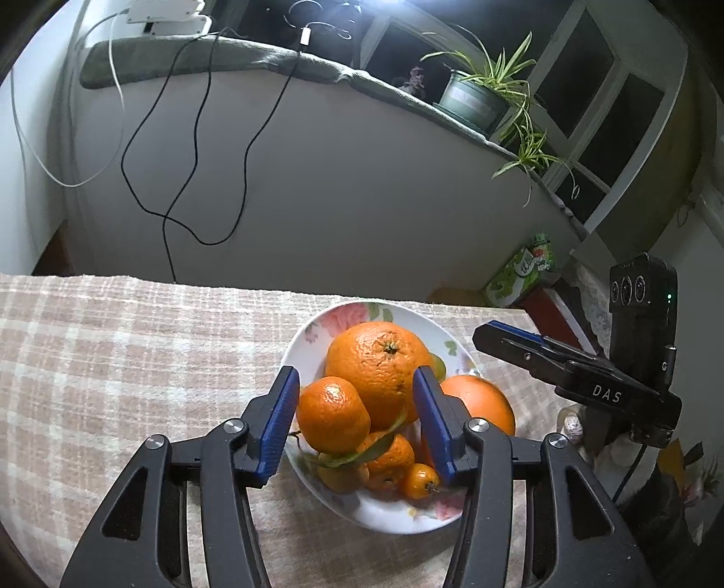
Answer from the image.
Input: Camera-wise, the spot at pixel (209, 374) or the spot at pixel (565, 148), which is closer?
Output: The spot at pixel (209, 374), I think.
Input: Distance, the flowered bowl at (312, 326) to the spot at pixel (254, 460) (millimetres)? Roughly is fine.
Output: Straight line: 127mm.
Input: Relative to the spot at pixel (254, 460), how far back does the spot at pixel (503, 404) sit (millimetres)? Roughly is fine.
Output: 86mm.
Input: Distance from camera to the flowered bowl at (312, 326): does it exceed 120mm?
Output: yes
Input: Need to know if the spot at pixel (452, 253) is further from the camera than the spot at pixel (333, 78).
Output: yes
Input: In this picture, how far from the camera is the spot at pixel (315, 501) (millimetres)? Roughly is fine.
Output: That's 141mm.
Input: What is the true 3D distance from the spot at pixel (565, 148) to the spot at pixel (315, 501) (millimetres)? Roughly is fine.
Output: Close to 2307mm.
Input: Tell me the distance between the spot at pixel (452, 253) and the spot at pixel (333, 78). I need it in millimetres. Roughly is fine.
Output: 547mm or so.
